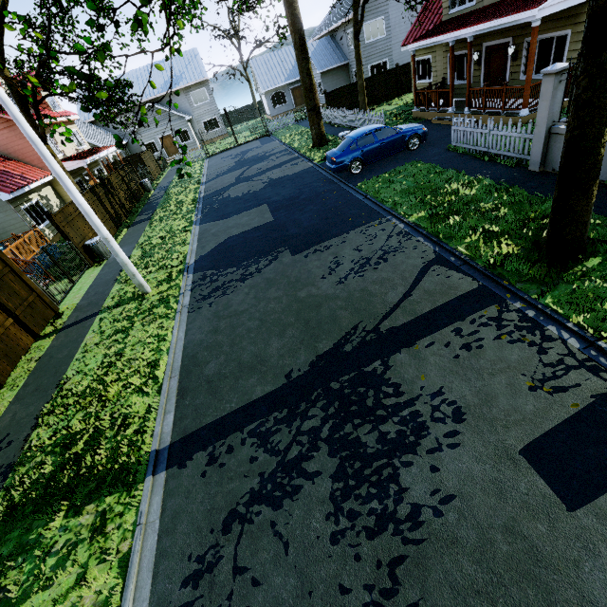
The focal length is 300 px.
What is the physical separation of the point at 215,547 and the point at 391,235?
25.5ft

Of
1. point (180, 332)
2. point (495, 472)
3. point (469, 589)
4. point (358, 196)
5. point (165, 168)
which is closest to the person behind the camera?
point (469, 589)

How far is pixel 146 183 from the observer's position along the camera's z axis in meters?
23.5

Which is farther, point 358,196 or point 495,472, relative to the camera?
point 358,196

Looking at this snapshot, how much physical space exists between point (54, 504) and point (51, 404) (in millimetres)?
2782

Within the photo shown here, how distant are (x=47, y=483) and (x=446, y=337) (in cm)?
726

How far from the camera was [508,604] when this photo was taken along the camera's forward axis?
2789 millimetres

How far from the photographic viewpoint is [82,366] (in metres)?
7.67

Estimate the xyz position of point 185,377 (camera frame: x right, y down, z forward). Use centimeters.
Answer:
(-251, 156, 646)

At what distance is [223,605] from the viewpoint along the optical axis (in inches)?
132

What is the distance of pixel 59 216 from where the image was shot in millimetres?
12664

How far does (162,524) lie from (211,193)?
17.7 meters

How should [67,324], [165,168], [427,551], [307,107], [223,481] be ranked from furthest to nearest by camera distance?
[165,168]
[307,107]
[67,324]
[223,481]
[427,551]

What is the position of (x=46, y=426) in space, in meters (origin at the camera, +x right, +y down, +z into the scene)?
(-5.32, 2.55, 6.29)

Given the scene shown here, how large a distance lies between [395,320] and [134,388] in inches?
224

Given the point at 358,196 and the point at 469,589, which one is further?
the point at 358,196

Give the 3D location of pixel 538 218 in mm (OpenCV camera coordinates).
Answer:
(5478, -1981, 7082)

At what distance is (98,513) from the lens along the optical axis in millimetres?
4586

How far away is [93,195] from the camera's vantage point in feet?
52.5

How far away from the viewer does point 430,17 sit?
18.3m

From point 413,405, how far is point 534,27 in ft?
43.9

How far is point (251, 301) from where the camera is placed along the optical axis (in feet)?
26.2

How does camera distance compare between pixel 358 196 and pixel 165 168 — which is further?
pixel 165 168
